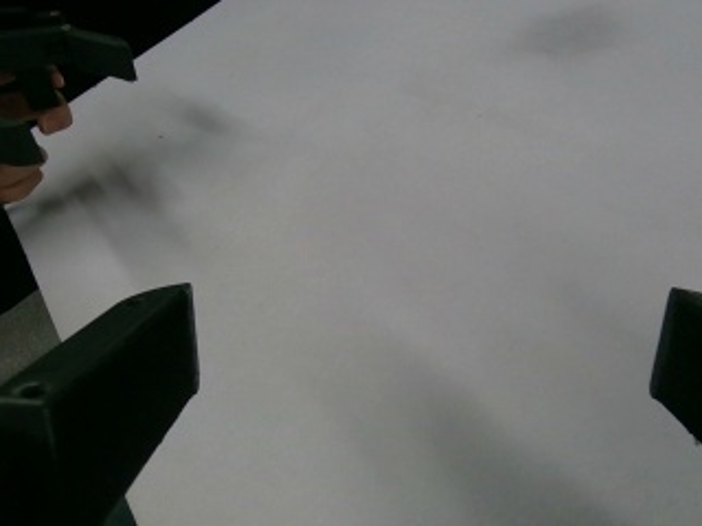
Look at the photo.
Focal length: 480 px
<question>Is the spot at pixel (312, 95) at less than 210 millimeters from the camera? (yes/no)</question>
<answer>No</answer>
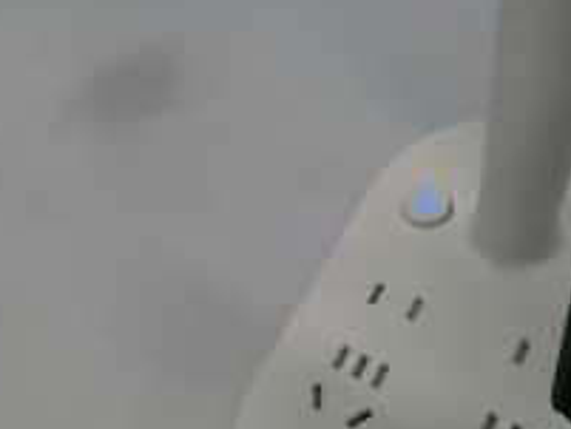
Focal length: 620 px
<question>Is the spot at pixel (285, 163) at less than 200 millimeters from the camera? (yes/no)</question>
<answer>No</answer>
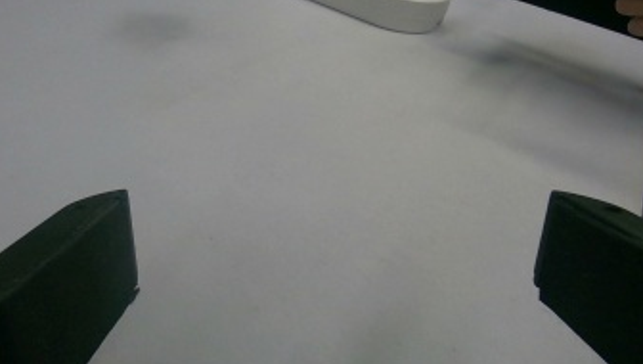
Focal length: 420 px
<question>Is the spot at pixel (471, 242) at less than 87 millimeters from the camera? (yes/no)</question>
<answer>No</answer>
